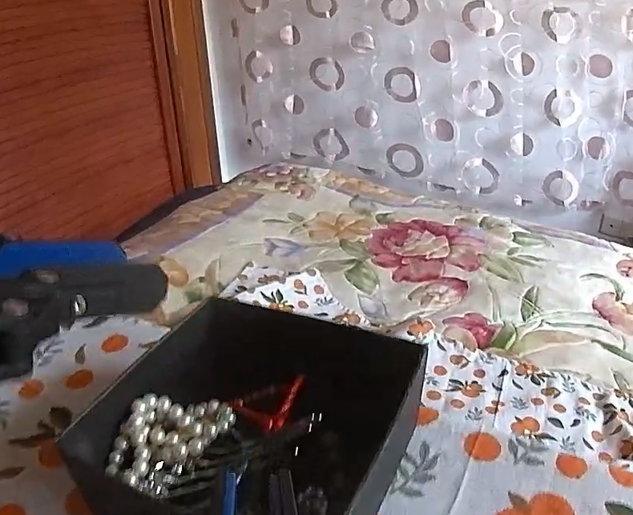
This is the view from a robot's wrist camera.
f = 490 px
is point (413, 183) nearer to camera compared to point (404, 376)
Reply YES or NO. NO
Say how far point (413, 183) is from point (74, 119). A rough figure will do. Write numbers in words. One thousand four hundred thirty-three millimetres
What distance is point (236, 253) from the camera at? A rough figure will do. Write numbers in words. One thousand fourteen millimetres
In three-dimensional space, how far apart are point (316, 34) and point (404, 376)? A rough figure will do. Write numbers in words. Two thousand two millimetres
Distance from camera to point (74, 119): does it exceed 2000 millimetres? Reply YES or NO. NO
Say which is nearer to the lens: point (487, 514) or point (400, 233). Point (487, 514)
